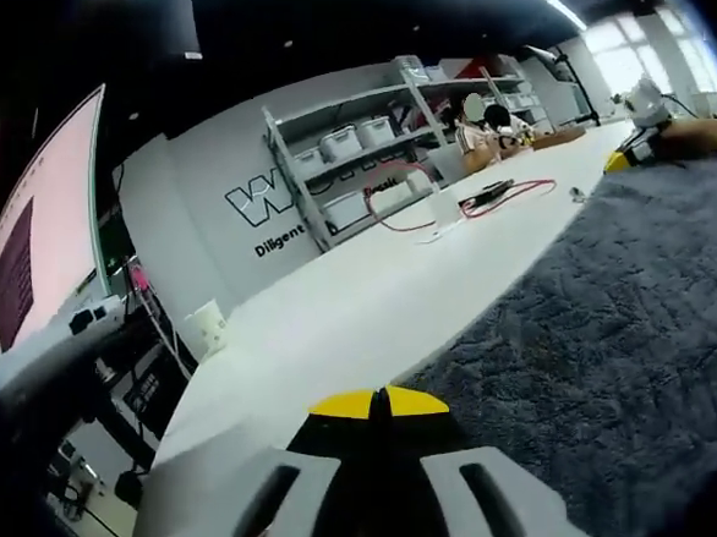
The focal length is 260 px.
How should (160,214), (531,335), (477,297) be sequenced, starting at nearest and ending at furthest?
(531,335)
(477,297)
(160,214)

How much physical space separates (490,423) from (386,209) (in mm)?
2344

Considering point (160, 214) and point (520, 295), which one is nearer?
point (520, 295)

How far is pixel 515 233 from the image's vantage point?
0.802 feet

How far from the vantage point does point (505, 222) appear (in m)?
0.29

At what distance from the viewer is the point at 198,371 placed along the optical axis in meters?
0.36

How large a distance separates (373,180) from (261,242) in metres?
1.38

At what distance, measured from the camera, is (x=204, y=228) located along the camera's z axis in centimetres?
194.7

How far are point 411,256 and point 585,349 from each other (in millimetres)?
291

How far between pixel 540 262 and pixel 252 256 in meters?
2.24

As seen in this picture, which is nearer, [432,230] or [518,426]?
[518,426]

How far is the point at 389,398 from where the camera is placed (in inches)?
3.85

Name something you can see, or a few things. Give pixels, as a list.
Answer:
- fluffy grey towel [616,337]

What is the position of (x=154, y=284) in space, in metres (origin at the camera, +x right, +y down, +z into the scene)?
(-1.720, 0.116, 1.679)

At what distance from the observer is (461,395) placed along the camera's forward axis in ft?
0.34

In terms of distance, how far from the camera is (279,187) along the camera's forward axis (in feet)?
7.33

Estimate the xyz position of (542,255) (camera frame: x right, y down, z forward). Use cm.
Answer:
(15.0, -1.2, 17.3)

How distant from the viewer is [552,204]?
259 mm
